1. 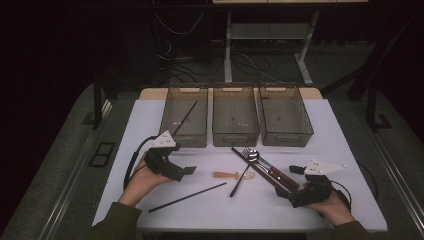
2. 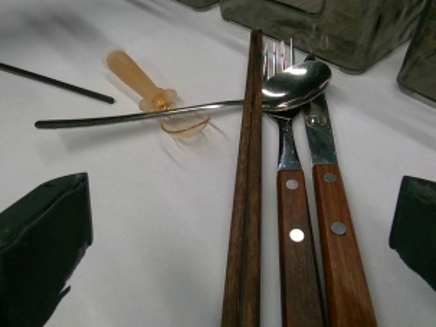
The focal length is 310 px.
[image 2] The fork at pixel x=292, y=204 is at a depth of 0.142 m.
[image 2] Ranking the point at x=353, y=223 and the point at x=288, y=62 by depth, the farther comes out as the point at x=288, y=62.
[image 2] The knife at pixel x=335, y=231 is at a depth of 0.131 m.
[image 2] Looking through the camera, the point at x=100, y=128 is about 0.208 m away.
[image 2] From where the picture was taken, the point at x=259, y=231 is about 0.140 m away.
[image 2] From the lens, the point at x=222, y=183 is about 0.166 m away.
